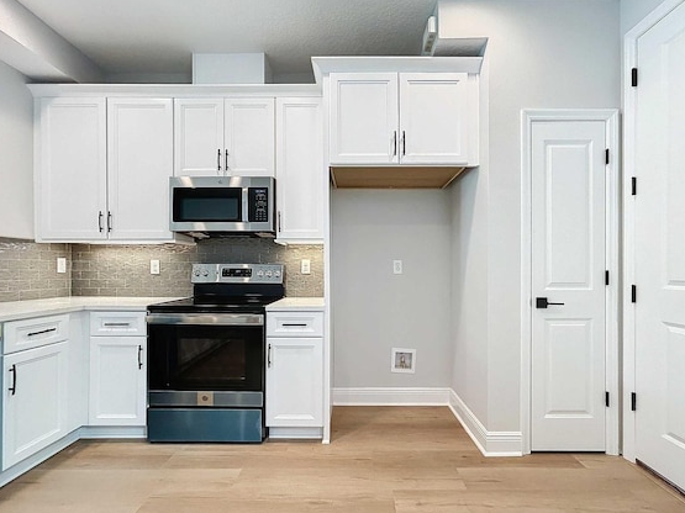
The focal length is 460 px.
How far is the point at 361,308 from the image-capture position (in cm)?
381

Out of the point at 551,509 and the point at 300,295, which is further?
the point at 300,295

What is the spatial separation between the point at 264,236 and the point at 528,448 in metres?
2.32

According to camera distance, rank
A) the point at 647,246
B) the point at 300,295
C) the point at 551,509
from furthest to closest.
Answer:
1. the point at 300,295
2. the point at 647,246
3. the point at 551,509

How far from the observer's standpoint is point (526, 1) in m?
2.81

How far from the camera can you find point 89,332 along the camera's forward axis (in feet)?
10.0

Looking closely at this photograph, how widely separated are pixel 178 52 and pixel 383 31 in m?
1.56

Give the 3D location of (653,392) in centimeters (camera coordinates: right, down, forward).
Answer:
(172, 75, 244)

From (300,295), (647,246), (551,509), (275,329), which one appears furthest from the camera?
(300,295)

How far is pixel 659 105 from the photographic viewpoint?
2447mm

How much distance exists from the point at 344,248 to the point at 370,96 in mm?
1299

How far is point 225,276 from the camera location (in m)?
3.63

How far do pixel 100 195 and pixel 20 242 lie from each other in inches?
24.7

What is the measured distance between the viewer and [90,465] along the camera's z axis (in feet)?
8.75

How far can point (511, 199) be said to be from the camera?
2.77m

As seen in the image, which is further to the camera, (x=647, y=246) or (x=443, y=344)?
(x=443, y=344)

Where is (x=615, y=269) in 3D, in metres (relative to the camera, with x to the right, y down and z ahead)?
(1.65, 0.08, 2.70)

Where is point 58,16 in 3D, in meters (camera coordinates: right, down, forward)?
(-1.85, -1.56, 3.10)

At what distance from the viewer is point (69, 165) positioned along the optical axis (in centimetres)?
336

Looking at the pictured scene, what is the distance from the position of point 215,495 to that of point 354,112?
2.34 metres

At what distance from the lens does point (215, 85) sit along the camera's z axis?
10.7 ft

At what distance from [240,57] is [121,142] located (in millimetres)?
1088

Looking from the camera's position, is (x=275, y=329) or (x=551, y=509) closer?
(x=551, y=509)
